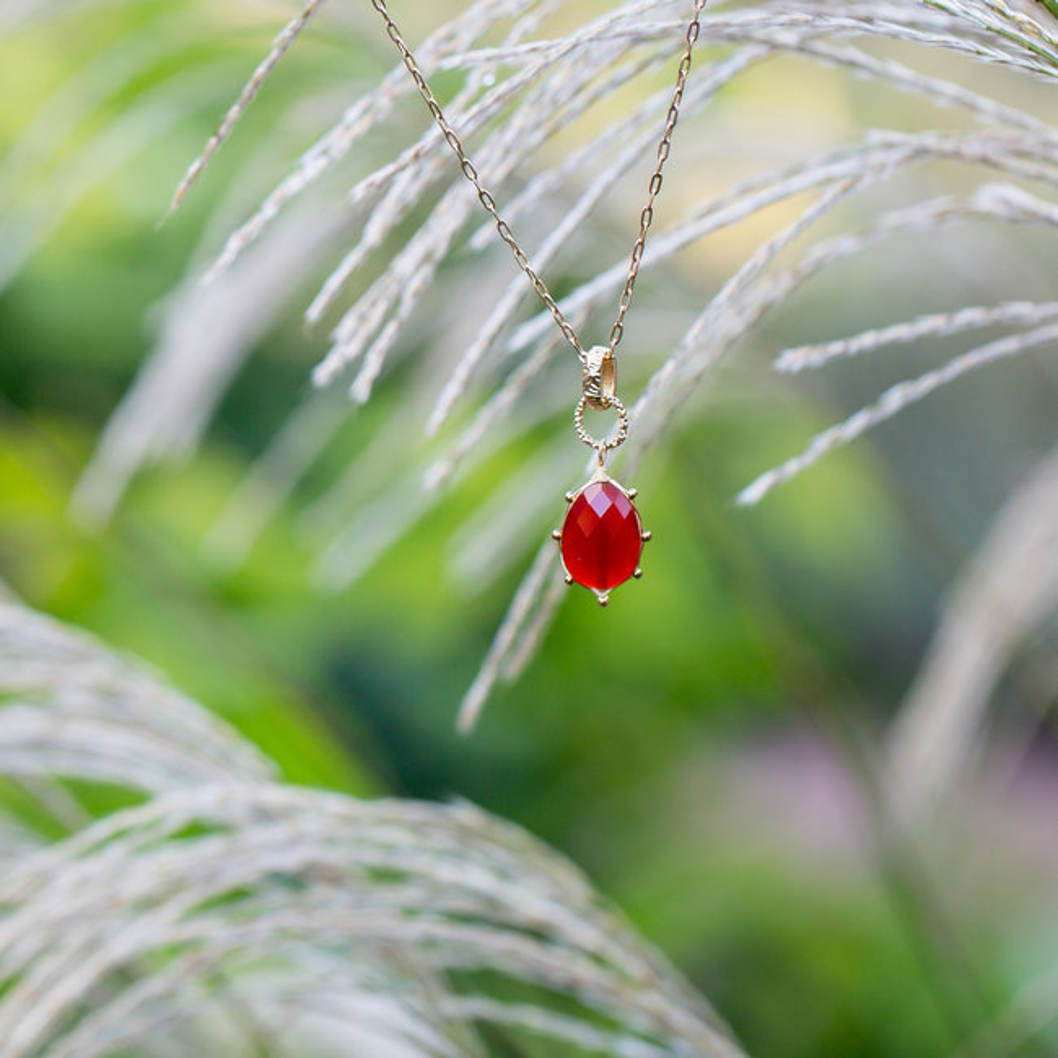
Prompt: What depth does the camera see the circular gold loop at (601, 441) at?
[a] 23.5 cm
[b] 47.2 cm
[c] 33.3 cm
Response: [a] 23.5 cm

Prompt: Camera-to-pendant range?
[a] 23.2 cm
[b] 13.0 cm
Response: [a] 23.2 cm

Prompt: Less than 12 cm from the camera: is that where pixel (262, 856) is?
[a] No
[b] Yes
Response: [a] No

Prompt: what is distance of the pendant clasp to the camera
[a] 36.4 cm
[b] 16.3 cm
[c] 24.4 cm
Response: [c] 24.4 cm

